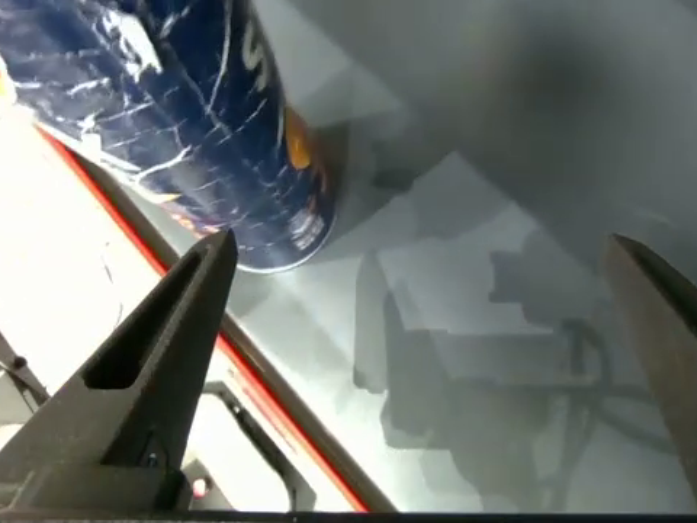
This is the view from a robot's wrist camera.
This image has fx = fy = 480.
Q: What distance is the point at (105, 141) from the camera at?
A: around 12 cm
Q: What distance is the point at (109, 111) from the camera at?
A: around 11 cm
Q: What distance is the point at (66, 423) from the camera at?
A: around 7 cm
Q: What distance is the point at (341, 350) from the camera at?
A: around 23 cm
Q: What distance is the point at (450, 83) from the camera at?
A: around 27 cm
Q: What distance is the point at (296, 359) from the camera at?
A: around 24 cm
